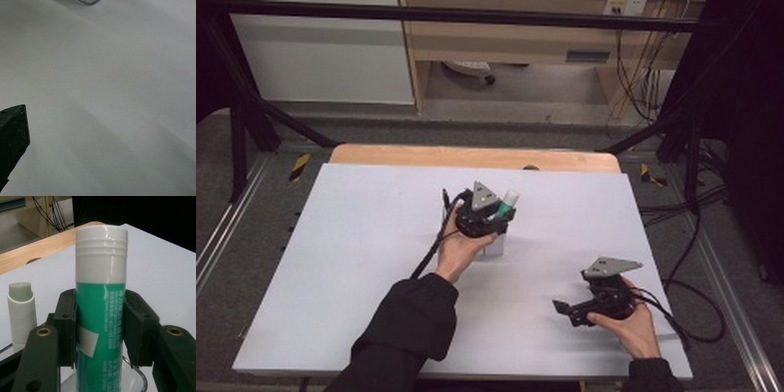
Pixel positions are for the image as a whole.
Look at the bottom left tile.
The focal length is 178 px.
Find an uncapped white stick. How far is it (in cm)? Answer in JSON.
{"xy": [21, 312], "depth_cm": 8.1}
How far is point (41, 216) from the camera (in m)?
1.561
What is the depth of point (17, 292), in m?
0.080
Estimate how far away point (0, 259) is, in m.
0.369
